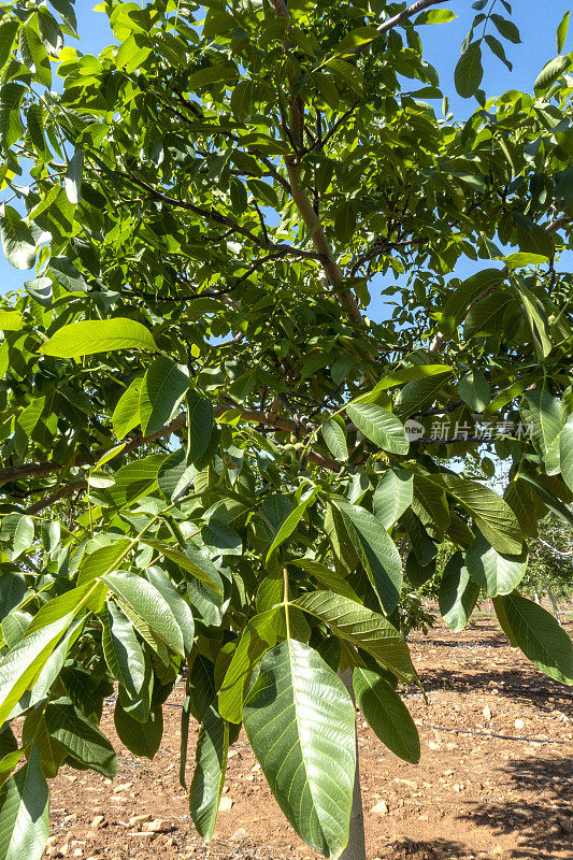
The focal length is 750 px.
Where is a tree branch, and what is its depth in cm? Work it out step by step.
Location: (218, 219)
Opposite edges: (117, 172), (319, 258)
Span in the image = √((319 − 117)² + (258 − 172)²) = 220 px
Actual span ≈ 71.5 cm
Distance from the camera = focal length × actual span ÷ span in the image = 750 × 71.5 ÷ 220 = 243.8 cm
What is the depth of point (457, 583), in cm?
131.4
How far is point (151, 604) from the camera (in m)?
1.071
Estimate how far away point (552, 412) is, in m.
1.331
